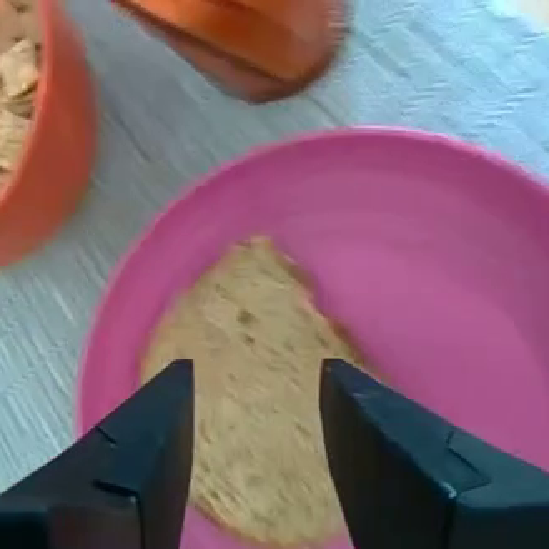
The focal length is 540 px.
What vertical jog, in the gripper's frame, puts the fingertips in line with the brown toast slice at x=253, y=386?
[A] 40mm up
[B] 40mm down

B

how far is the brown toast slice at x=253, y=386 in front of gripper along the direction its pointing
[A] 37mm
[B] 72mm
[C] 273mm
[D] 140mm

B

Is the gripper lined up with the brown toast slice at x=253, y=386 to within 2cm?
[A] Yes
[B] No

B

